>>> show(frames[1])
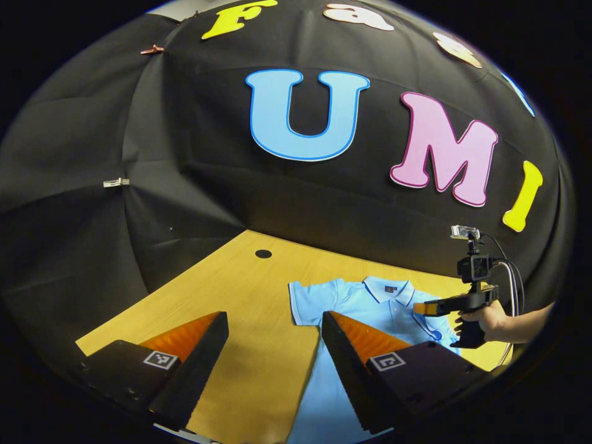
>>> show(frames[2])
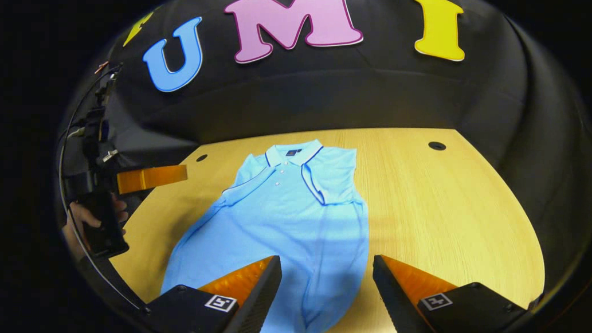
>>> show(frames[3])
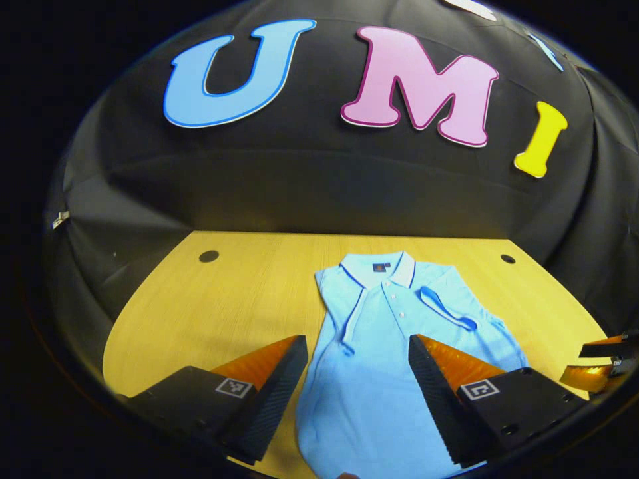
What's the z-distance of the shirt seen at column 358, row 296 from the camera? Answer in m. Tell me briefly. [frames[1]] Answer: 0.467 meters.
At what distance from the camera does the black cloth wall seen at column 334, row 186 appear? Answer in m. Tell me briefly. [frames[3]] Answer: Roughly 0.461 meters.
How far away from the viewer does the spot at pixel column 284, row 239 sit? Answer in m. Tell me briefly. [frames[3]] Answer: Around 0.558 meters.
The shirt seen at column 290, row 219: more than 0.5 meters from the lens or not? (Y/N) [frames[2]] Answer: N
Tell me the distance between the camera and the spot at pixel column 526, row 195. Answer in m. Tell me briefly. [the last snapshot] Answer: About 0.409 meters.
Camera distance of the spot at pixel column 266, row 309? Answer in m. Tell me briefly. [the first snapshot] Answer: Around 0.393 meters.
